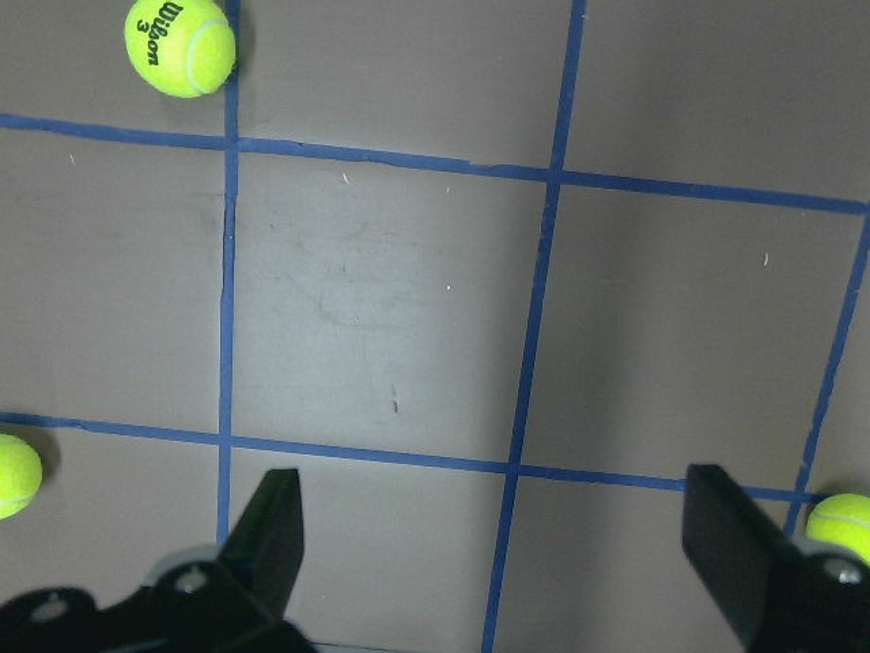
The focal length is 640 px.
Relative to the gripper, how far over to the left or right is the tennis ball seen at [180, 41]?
Estimate: 7.1 in left.

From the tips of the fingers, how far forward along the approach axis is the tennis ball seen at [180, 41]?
That'd be 10.3 in.

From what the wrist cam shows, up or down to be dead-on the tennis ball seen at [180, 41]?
Move the hand up.

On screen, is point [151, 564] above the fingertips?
No.

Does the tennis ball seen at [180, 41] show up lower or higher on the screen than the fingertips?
The tennis ball seen at [180, 41] is higher in the picture.

